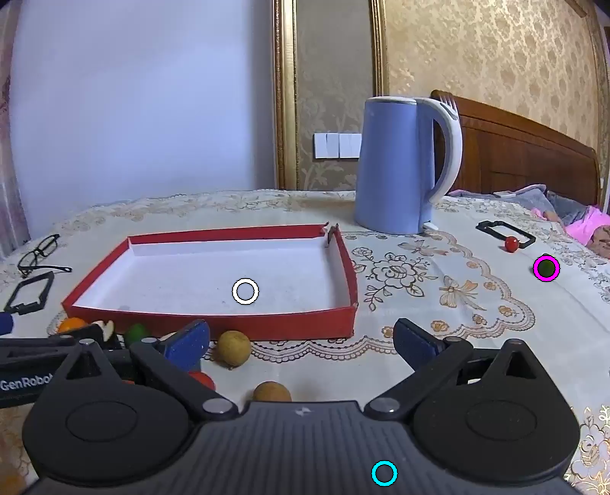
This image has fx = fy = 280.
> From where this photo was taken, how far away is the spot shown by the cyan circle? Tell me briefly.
3.7 cm from the camera.
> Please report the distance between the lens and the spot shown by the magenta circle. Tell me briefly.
30.1 cm.
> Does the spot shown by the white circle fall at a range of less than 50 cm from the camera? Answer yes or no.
yes
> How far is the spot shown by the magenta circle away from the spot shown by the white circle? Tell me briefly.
~41.9 cm
